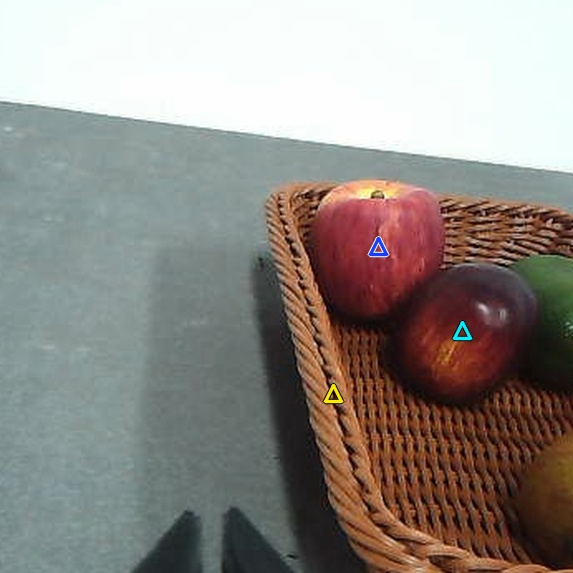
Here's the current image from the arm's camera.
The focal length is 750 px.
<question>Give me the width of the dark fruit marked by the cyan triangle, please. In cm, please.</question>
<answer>6.8</answer>
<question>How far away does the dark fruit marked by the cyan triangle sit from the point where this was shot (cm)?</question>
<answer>32.8</answer>
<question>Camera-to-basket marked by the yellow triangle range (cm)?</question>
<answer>26.2</answer>
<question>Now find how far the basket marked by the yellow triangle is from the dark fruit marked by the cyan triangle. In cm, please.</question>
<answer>9.7</answer>
